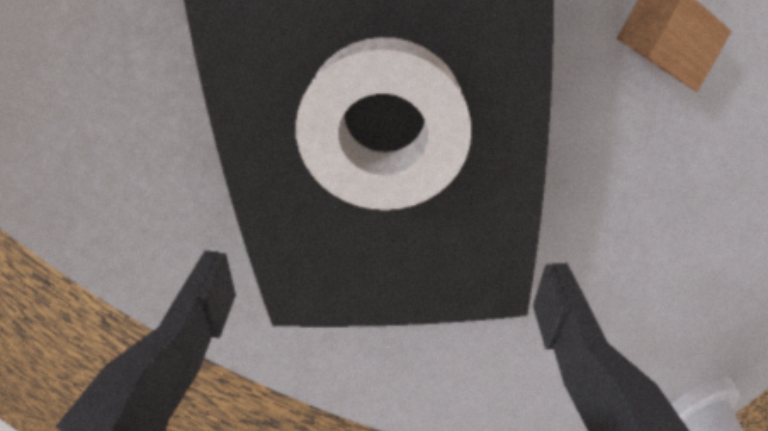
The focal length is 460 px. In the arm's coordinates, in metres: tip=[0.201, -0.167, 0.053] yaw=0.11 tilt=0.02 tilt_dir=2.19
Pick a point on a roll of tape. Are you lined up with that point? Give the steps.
Roll of tape: pixel (371, 167)
Going straight down, the gripper lands at: (391, 147)
Offset right in the image ~ -0.007 m
Offset up in the image ~ -0.001 m
Image right, in the arm's axes = (cos(yaw), sin(yaw)) = (cos(0.11), sin(0.11)) = (0.994, 0.110)
Image up, in the arm's axes = (-sin(yaw), cos(yaw)) = (-0.110, 0.994)
Move = offset right * image right + offset up * image up = -0.007 * (0.994, 0.110) + (-0.001) * (-0.110, 0.994) = (-0.007, -0.002) m
Goal = tip + move = (0.201, -0.167) + (-0.007, -0.002) = (0.194, -0.169) m
Distance to move = sqrt((-0.007)**2 + (-0.002)**2) = 0.007 m
Lined up (within 0.02 m)? 0.007 < 0.02, so yes
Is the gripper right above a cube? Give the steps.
Cube: pixel (675, 33)
Going straight down, the gripper lands at: (391, 147)
Offset right in the image ~ 0.124 m
Offset up in the image ~ 0.056 m
Image right, in the arm's axes = (cos(yaw), sin(yaw)) = (cos(0.11), sin(0.11)) = (0.994, 0.110)
Image up, in the arm's axes = (-sin(yaw), cos(yaw)) = (-0.110, 0.994)
Move = offset right * image right + offset up * image up = 0.124 * (0.994, 0.110) + 0.056 * (-0.110, 0.994) = (0.117, 0.069) m
Goal = tip + move = (0.201, -0.167) + (0.117, 0.069) = (0.318, -0.098) m
Distance to move = sqrt(0.117**2 + 0.069**2) = 0.136 m
Lined up (within 0.02 m)? 0.136 >= 0.02, so no
